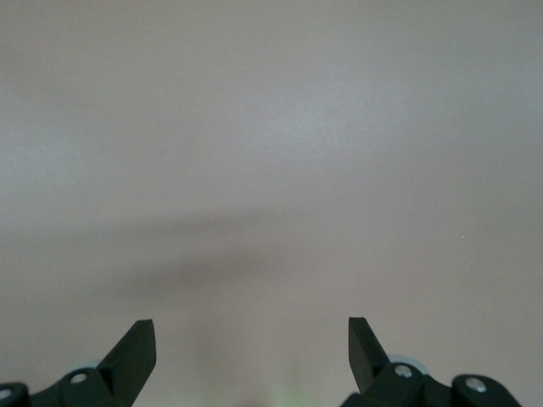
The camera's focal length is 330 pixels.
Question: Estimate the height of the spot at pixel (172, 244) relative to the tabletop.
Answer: around 0.0 inches

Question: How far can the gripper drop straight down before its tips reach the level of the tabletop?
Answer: around 19.2 inches

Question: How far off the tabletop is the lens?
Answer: around 25.2 inches

